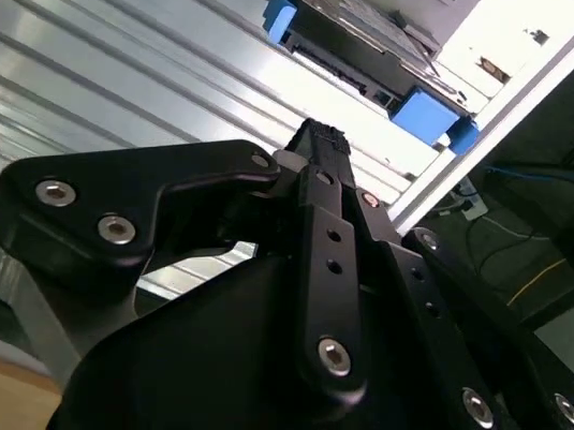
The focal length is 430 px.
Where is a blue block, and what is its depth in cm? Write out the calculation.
Location: (424, 116)
Opposite edges: (413, 136), (437, 100)
Size in the image = √((437 - 413)² + (136 - 100)²) = 43 px
Real size ≈ 2.0 cm
Distance from the camera = focal length · real size / size in the image = 430 · 2.0 / 43 = 20.0 cm
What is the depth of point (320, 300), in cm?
7.5
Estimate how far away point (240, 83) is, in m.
0.37
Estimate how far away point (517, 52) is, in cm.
34.2
